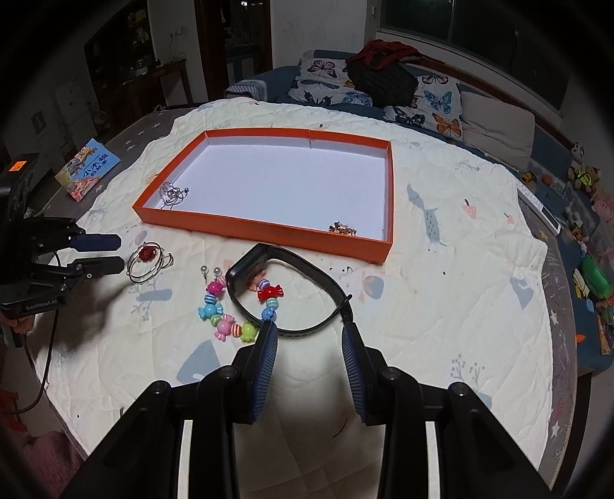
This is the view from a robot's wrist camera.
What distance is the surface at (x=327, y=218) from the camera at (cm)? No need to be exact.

24

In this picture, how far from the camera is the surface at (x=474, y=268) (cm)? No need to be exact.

21

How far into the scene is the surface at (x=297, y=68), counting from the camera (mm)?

1294

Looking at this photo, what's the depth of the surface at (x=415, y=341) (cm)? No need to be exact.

17

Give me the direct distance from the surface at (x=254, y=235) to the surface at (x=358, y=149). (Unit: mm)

200

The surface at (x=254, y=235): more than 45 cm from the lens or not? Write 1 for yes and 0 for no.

0

